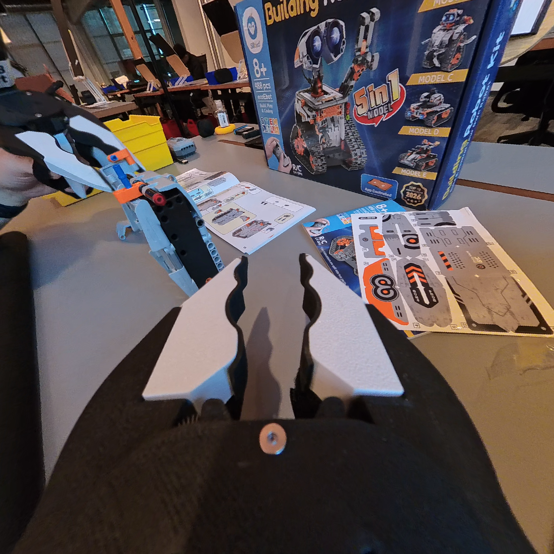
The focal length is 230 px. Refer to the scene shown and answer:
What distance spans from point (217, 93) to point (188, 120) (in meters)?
1.178

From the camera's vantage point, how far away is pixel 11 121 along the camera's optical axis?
0.788 ft

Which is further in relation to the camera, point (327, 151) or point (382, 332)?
point (327, 151)

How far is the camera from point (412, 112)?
234 mm

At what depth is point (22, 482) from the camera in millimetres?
137

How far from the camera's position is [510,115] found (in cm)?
247.5

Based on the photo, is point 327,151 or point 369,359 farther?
point 327,151

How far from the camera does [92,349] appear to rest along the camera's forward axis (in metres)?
0.213

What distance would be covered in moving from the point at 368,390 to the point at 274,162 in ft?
1.518

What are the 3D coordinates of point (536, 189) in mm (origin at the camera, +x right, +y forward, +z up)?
(315, 282, 107)

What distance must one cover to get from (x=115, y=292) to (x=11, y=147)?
0.170m

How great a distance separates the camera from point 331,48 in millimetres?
257

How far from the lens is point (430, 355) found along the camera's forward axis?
0.163 meters

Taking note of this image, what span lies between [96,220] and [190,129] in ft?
12.859

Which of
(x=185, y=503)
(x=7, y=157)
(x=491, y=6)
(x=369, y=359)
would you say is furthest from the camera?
(x=7, y=157)

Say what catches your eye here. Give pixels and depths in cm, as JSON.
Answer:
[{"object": "glossy sticker sheet", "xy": [443, 270], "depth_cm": 21.2}, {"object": "box", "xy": [374, 99], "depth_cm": 25.3}]

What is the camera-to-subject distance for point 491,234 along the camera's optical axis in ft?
0.785

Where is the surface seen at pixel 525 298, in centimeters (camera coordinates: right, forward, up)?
(19.3, 18.1, -1.7)
